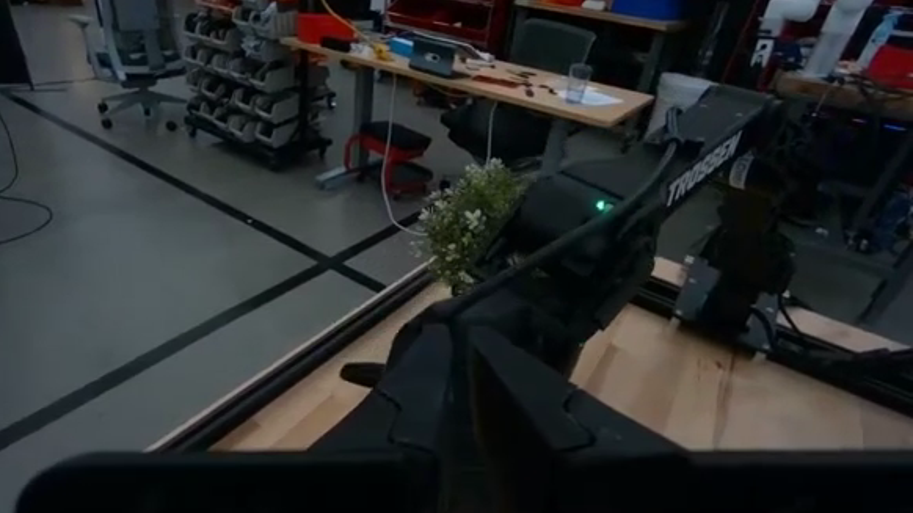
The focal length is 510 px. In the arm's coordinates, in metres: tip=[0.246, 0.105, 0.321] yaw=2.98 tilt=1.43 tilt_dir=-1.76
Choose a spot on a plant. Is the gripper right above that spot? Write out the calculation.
Plant: pixel (468, 209)
Going straight down, the gripper lands: below the picture
Error right in the picture ≈ 0.065 m
Error up in the picture ≈ 0.418 m
Picture right, in the arm's axes = (cos(yaw), sin(yaw)) = (cos(2.98), sin(2.98)) = (-0.987, 0.161)
Picture up, in the arm's axes = (-sin(yaw), cos(yaw)) = (-0.161, -0.987)
Move = error right · picture right + error up · picture up = 0.065 · (-0.987, 0.161) + 0.418 · (-0.161, -0.987) = (-0.131, -0.402) m
New position = tip + move = (0.246, 0.105) + (-0.131, -0.402) = (0.115, -0.297) m
Length of the move = √((-0.131)² + (-0.402)²) = 0.423 m
Lined up (within 0.02 m)? 0.423 ≥ 0.02, so no
